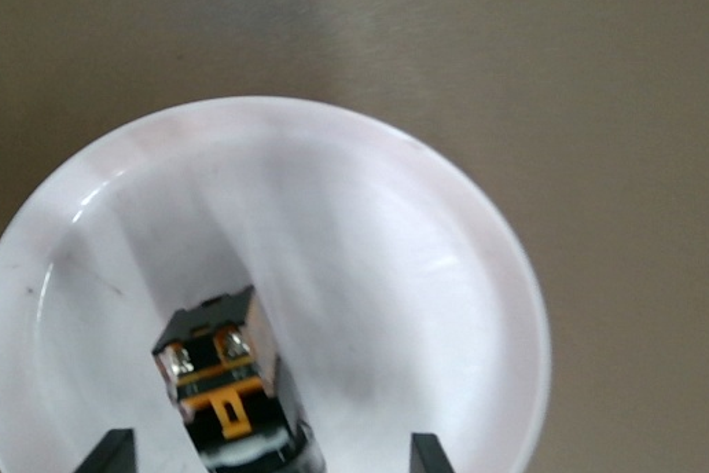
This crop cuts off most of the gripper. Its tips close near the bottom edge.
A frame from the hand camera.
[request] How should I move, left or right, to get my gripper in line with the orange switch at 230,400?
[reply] left
